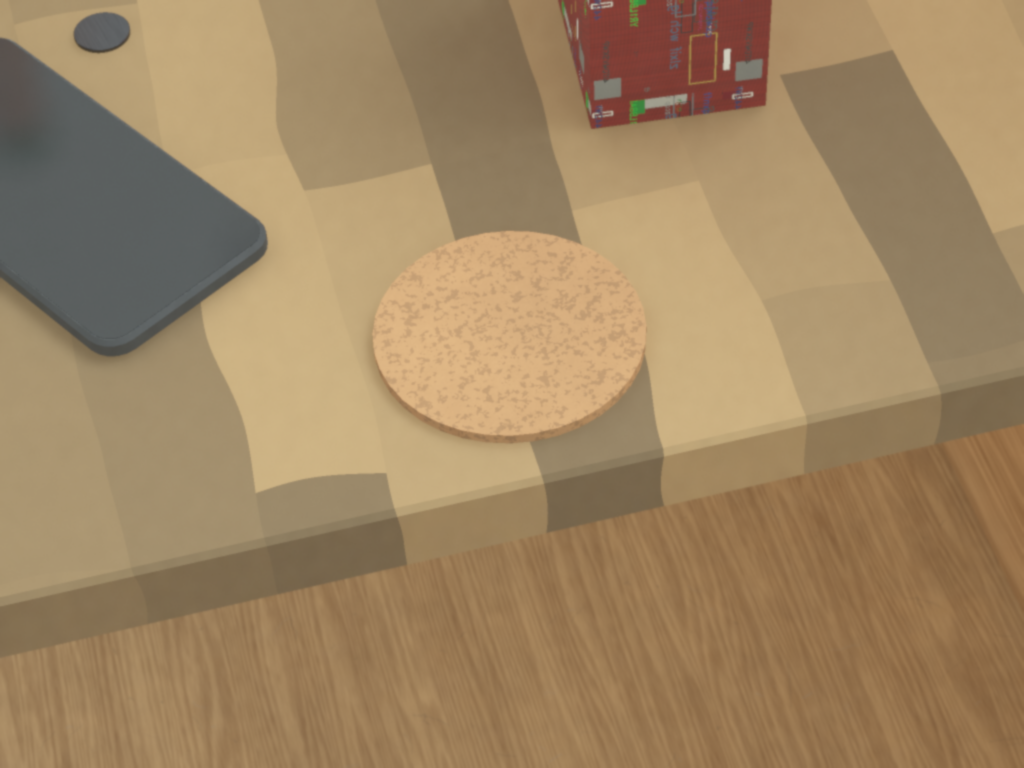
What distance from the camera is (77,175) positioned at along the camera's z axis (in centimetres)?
88.0

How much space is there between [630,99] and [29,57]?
22.2 cm

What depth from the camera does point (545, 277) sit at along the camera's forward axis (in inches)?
33.32

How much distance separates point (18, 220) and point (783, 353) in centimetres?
26.7

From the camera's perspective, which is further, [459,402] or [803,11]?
[803,11]

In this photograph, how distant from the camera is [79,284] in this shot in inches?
33.30

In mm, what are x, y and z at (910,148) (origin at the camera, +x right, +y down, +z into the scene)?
(141, -83, 886)

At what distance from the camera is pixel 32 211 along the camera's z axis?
0.869 metres

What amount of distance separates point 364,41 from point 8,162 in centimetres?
14.1

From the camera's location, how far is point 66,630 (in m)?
0.790

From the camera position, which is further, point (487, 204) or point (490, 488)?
point (487, 204)

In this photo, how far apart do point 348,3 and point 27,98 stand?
0.127 m

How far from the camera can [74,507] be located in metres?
0.794

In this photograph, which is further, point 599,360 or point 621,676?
point 621,676

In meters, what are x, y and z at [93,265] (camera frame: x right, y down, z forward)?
(-0.142, -0.040, 0.851)

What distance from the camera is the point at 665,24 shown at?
86.5 centimetres

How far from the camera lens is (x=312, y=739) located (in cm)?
164.2

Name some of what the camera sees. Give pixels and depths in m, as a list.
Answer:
- coin (102,32): 0.938 m
